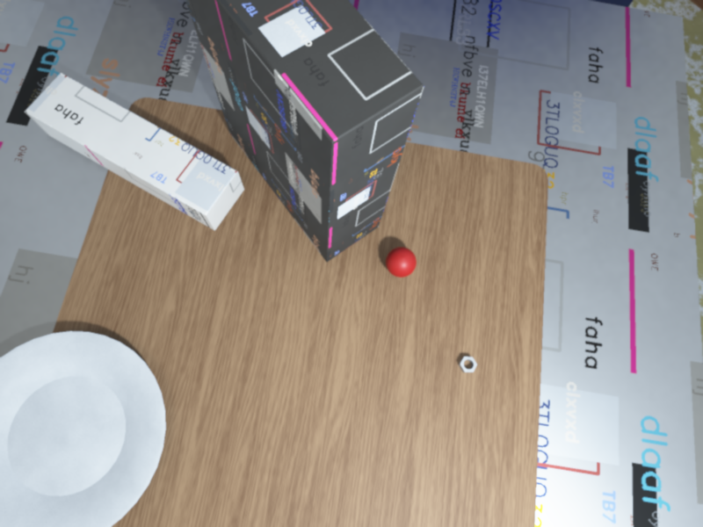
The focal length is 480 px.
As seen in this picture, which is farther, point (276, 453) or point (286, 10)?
point (276, 453)

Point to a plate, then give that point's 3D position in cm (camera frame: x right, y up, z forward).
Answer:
[76,431], at (-21.9, -13.3, 38.0)

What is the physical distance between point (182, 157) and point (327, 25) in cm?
21.1

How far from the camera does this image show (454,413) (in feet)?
1.333

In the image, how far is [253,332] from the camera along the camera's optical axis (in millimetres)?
415

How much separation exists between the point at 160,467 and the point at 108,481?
38mm

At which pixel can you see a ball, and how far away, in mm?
(401,262), 414 mm

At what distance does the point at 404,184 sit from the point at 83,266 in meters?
0.302

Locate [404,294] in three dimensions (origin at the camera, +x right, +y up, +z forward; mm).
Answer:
(48, -28, 433)

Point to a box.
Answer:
(137,150)

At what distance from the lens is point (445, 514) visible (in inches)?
15.10

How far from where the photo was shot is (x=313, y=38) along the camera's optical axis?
255 millimetres

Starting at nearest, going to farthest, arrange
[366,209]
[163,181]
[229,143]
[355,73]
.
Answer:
1. [355,73]
2. [366,209]
3. [163,181]
4. [229,143]

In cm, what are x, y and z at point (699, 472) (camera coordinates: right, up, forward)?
(29.4, -17.7, 40.5)

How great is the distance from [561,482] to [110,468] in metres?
0.363

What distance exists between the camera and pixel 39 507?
0.360 m

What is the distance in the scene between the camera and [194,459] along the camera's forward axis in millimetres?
383

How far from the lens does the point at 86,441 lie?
379mm

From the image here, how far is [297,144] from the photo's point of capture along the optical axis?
0.958 feet

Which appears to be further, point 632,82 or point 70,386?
point 632,82
